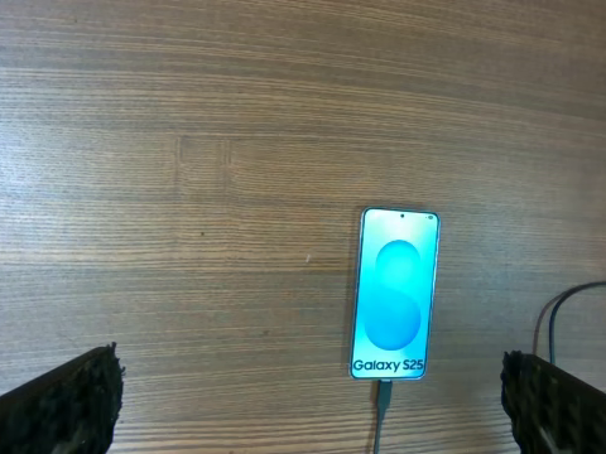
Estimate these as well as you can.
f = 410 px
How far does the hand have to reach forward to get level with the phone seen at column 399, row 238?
around 23.7 cm

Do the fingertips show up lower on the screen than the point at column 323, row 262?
yes

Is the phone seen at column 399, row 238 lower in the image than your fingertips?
no

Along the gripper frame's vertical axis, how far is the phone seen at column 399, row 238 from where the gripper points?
down 8.8 cm

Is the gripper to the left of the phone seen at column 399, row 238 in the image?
yes

